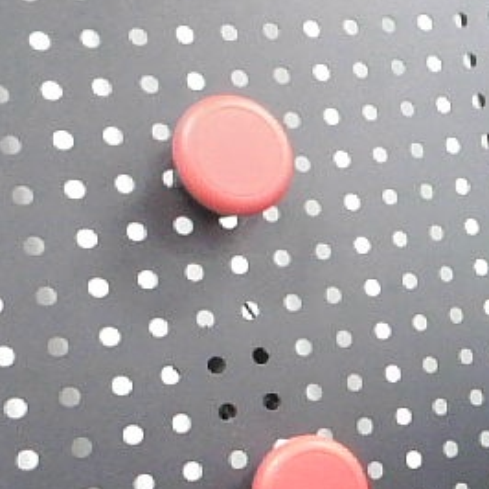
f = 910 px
I'm curious how wide the red button at (230, 146) is. (Unit: cm) -> around 3.8 cm
From the camera, how far is the red button at (230, 146)? (Unit: cm) -> around 28.5 cm
